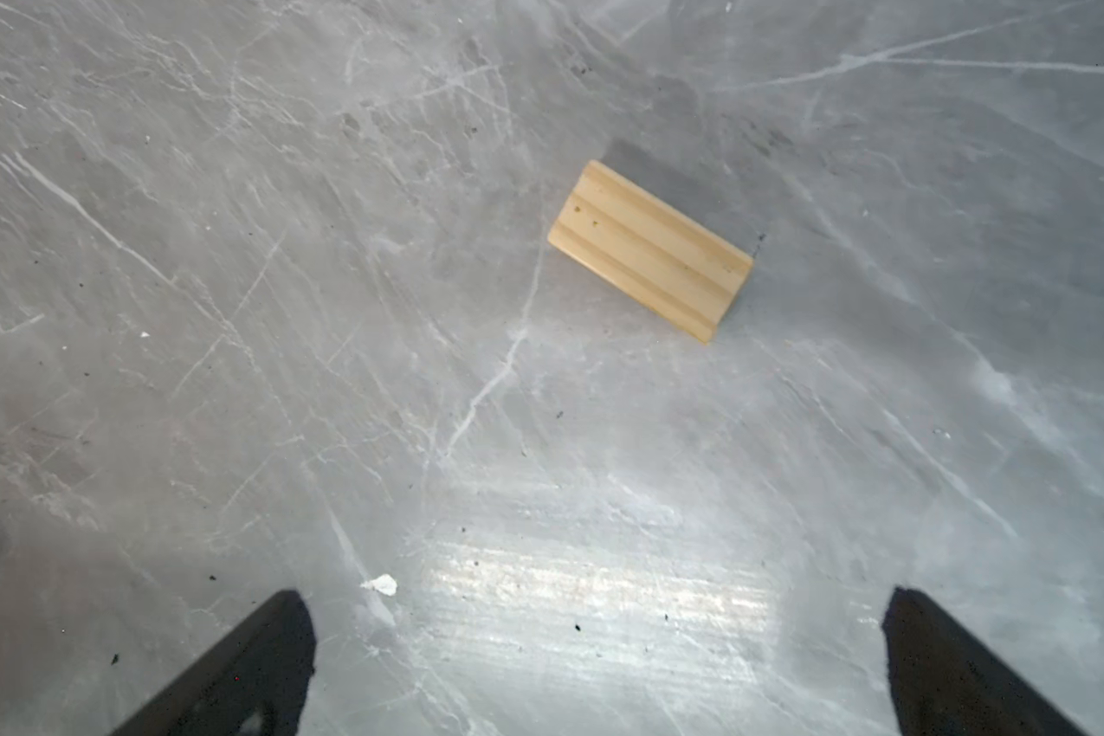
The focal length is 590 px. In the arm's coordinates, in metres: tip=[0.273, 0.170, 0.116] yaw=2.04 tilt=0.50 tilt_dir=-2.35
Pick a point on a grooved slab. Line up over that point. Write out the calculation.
Grooved slab: at (617, 229)
Where the gripper would land: (641, 447)
Offset right in the image: about -0.006 m
Offset up in the image: about 0.068 m
Image right, in the arm's axes = (cos(yaw), sin(yaw)) = (cos(2.04), sin(2.04)) = (-0.452, 0.892)
Image up, in the arm's axes = (-sin(yaw), cos(yaw)) = (-0.892, -0.452)
Move = offset right * image right + offset up * image up = -0.006 * (-0.452, 0.892) + 0.068 * (-0.892, -0.452) = (-0.058, -0.036) m
New position = tip + move = (0.273, 0.170) + (-0.058, -0.036) = (0.215, 0.134) m
Length of the move = sqrt((-0.058)^2 + (-0.036)^2) = 0.068 m
Already lined up (within 0.02 m)? 0.068 >= 0.02, so no
